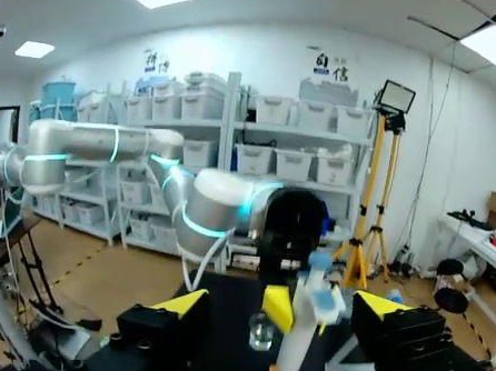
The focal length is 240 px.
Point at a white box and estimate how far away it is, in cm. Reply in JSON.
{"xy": [291, 162], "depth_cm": 174.0}
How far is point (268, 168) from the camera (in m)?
1.84
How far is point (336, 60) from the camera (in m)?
2.01
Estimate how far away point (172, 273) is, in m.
1.96
